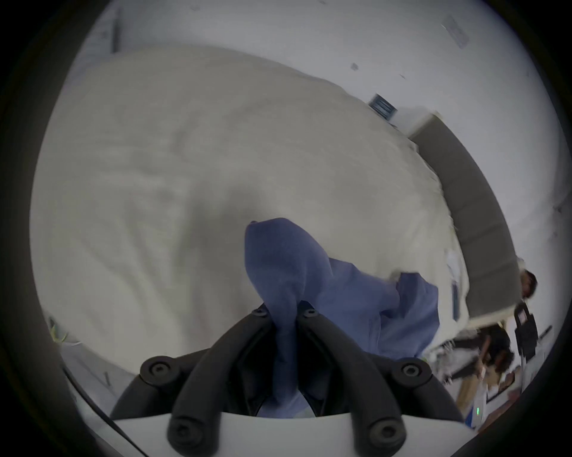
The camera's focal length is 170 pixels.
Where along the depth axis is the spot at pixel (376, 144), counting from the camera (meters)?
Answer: I'd say 0.48 m.
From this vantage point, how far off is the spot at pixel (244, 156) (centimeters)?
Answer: It's 24 cm away.
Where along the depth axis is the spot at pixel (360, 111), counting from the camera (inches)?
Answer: That's 24 in.
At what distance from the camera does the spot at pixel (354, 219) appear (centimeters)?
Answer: Maybe 29 cm.
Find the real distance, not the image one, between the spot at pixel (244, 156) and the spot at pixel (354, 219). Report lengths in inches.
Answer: Approximately 8 in.
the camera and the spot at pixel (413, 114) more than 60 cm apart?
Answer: yes
